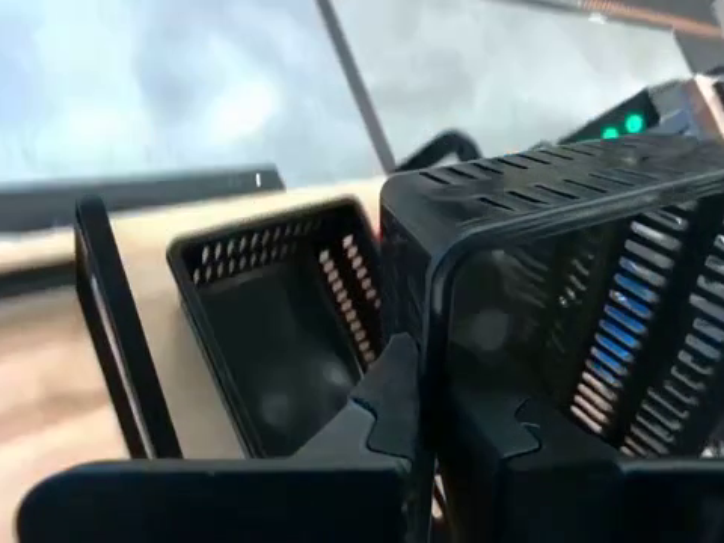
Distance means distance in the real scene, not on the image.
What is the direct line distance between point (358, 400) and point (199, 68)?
156.0 cm
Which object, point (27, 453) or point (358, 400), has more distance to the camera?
Point (27, 453)
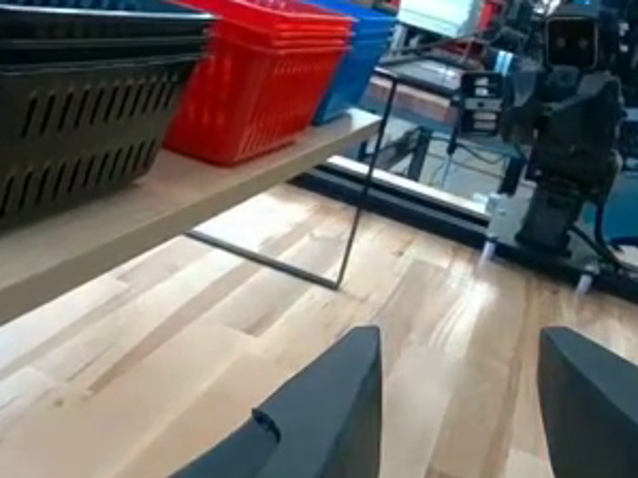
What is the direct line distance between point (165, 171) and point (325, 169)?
54.5 cm
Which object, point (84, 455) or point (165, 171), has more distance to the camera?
Point (84, 455)
